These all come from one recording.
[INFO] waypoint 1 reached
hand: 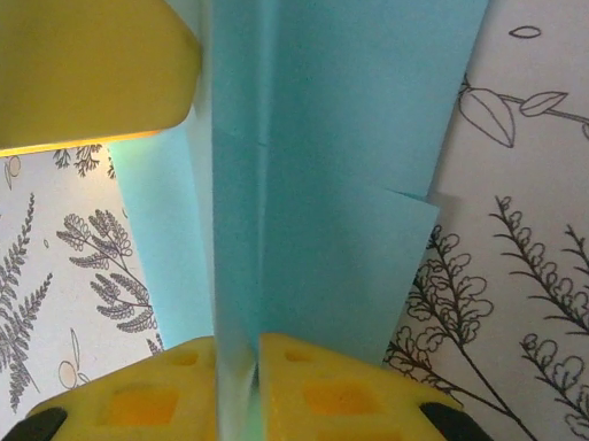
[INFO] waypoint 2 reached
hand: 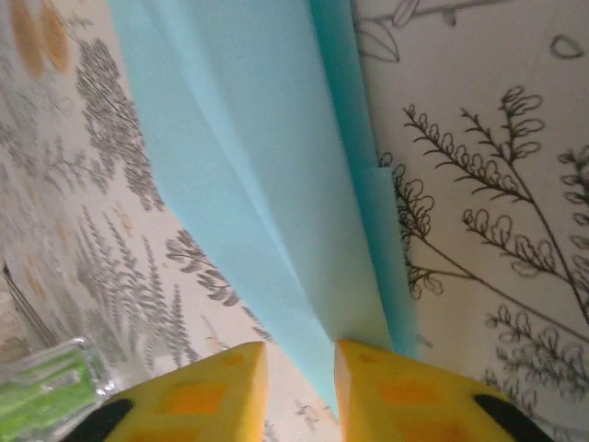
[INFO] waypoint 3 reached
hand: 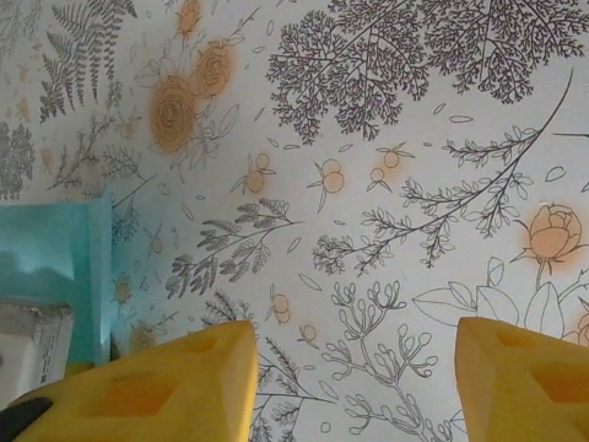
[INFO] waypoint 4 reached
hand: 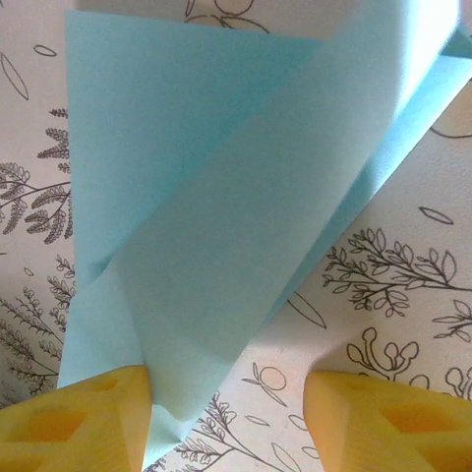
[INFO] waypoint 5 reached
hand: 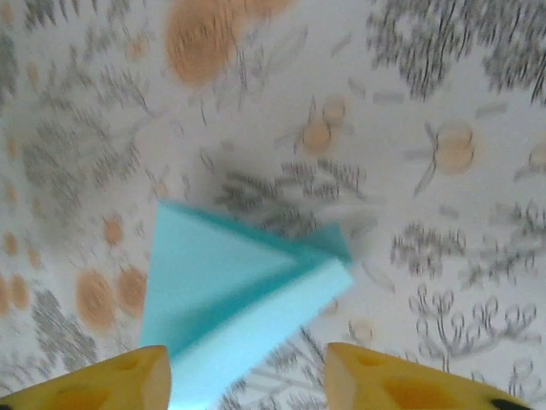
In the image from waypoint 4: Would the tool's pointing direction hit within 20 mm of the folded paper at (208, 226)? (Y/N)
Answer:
N
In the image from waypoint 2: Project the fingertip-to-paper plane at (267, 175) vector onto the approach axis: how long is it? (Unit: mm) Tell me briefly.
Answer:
17 mm more.
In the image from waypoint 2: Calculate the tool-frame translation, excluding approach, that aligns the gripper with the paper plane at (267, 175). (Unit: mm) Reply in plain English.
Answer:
9 mm left and 44 mm up to line up with the paper plane at (267, 175).
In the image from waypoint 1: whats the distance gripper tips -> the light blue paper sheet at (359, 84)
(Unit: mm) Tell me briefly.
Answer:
approx 60 mm
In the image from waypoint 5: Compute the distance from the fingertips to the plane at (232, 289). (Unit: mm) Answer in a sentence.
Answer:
The plane at (232, 289) is 51 mm away.
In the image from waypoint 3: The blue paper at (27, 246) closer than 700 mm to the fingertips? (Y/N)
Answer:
Y
